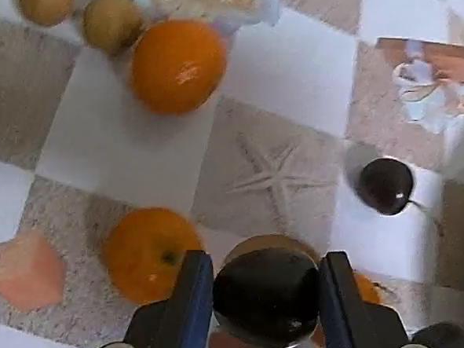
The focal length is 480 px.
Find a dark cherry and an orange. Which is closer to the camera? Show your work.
Dark cherry: pixel (384, 184), depth ≈ 22.0 cm
Orange: pixel (179, 56), depth ≈ 18.1 cm
Depths: 18.1 < 22.0
Closer to the camera: orange
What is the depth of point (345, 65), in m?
0.252
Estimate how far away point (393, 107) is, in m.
0.257
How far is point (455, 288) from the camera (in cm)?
23.7
